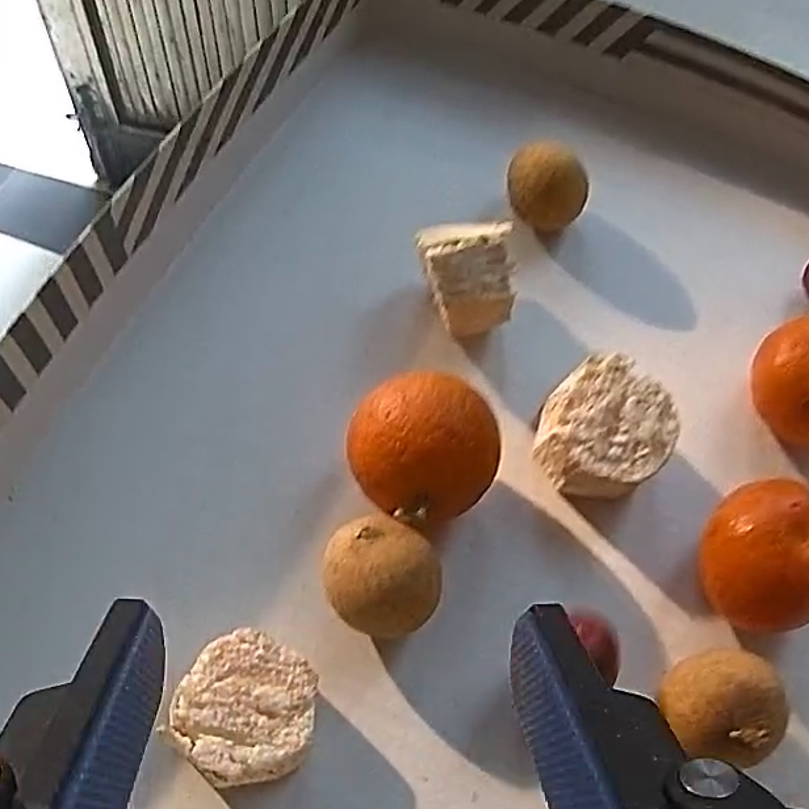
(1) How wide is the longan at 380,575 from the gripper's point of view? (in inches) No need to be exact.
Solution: It measures about 1 inch.
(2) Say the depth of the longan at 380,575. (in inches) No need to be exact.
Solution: Maybe 6 inches.
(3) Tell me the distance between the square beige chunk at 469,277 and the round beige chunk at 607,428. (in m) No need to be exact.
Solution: Best guess: 0.05 meters.
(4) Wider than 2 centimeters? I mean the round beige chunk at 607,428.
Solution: Yes.
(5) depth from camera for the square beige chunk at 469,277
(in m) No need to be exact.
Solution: It's roughly 0.18 meters from the lens.
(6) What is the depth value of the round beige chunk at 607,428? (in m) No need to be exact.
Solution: Maybe 0.17 meters.
